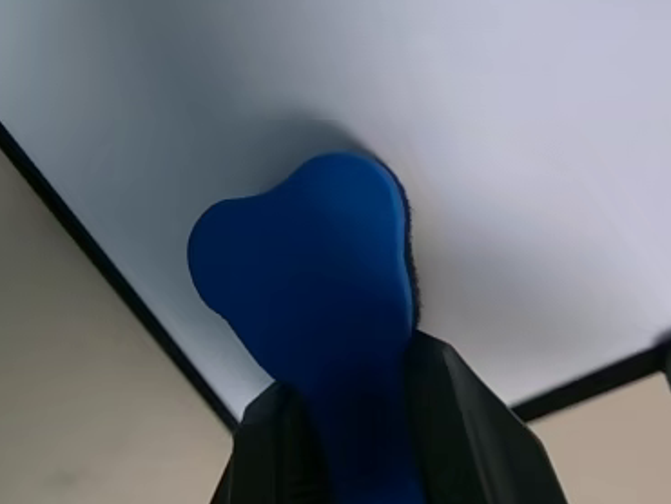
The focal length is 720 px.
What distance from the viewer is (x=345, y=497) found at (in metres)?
0.133

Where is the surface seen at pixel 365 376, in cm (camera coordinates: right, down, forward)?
(0.6, 2.3, 12.9)

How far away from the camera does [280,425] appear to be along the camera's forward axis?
11.2 cm

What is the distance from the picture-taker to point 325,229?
0.398ft

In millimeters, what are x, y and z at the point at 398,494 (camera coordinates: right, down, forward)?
(12, 47, 134)

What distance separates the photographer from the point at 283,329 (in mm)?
125

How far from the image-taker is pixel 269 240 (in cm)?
12.2

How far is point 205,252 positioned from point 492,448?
0.195ft

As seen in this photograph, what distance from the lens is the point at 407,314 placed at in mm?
128

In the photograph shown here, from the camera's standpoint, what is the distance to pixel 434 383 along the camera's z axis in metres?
0.108

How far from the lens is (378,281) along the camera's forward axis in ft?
0.412

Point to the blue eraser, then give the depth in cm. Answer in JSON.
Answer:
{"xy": [305, 276], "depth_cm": 12.3}
